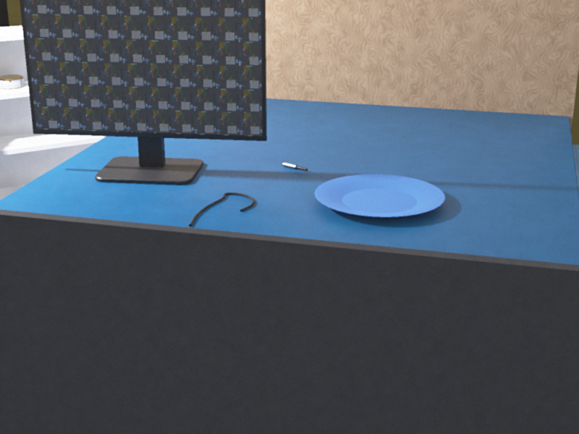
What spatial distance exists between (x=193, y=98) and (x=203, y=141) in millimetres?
324

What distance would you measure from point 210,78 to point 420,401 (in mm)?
952

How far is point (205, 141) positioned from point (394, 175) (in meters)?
0.56

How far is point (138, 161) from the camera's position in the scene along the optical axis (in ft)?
6.89

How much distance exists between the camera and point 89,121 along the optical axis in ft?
6.65

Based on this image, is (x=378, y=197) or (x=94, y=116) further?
(x=94, y=116)

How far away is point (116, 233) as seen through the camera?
1.31m

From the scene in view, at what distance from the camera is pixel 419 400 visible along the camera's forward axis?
1279 mm

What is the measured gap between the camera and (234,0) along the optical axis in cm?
189.5

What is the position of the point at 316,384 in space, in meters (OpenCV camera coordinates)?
(0.039, 0.243, 1.313)

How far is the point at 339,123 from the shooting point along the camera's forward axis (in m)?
2.46

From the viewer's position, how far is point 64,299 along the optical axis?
54.09 inches

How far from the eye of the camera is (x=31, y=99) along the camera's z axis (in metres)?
2.02

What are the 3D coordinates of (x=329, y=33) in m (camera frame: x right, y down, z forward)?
(0.117, -0.534, 2.627)

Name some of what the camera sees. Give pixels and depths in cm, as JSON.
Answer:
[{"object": "plate", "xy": [379, 195], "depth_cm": 189.3}]

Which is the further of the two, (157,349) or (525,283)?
(157,349)

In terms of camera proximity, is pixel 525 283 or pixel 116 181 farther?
pixel 116 181

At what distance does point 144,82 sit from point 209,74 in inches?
5.81
